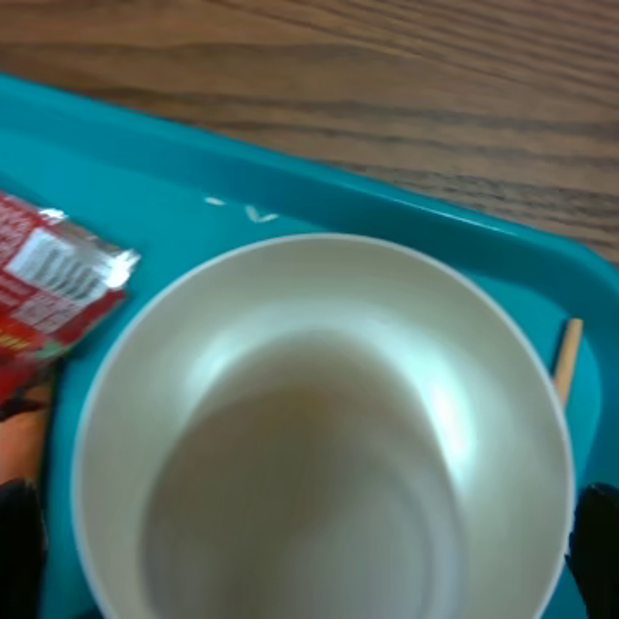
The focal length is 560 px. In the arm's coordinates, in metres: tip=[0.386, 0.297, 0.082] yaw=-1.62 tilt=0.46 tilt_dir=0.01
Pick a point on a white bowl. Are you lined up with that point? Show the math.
White bowl: at (324, 478)
Where the gripper would land: (312, 432)
Error right in the picture ≈ 0.003 m
Error up in the picture ≈ -0.015 m
Picture right, in the arm's axes = (cos(yaw), sin(yaw)) = (cos(-1.62), sin(-1.62)) = (-0.049, -0.999)
Picture up, in the arm's axes = (-sin(yaw), cos(yaw)) = (0.999, -0.049)
Move = error right * picture right + error up * picture up = 0.003 * (-0.049, -0.999) + (-0.015) * (0.999, -0.049) = (-0.015, -0.002) m
New position = tip + move = (0.386, 0.297) + (-0.015, -0.002) = (0.371, 0.295) m
Distance to move = sqrt((-0.015)^2 + (-0.002)^2) = 0.015 m
Lined up (within 0.02 m)? 0.015 < 0.02, so yes
